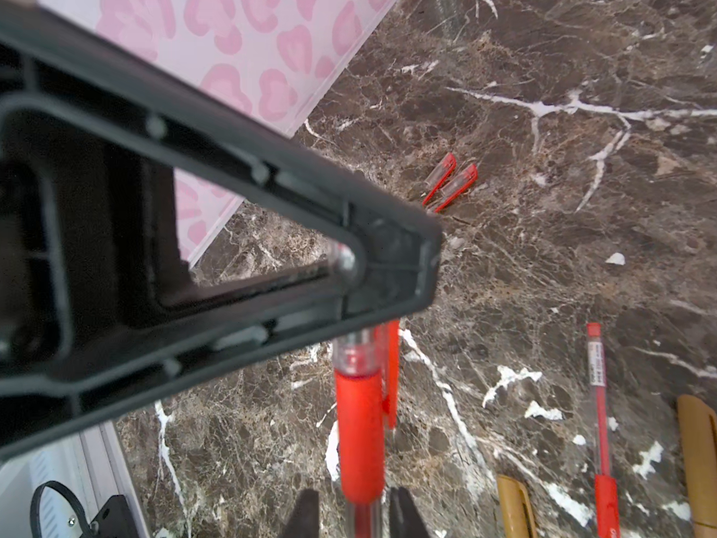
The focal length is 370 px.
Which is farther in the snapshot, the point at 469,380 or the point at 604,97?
the point at 604,97

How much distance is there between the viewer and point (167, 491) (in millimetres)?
349

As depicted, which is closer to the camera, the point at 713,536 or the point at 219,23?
the point at 713,536

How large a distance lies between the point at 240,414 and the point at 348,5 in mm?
524

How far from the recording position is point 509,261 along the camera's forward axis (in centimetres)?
28.8

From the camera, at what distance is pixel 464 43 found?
0.397m

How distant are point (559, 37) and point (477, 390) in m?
0.313

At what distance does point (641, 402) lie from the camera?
222 mm

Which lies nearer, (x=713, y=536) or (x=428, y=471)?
(x=713, y=536)

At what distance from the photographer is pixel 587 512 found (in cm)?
21.4

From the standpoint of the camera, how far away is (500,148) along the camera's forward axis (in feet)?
1.076

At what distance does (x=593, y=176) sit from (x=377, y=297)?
0.950 ft

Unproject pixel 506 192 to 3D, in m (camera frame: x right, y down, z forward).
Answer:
(0.124, -0.060, 0.310)

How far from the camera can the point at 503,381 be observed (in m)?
0.258

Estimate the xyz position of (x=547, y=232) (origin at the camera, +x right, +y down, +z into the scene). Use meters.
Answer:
(0.144, -0.026, 0.284)

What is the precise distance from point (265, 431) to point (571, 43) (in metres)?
0.429

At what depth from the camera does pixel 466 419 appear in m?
0.260
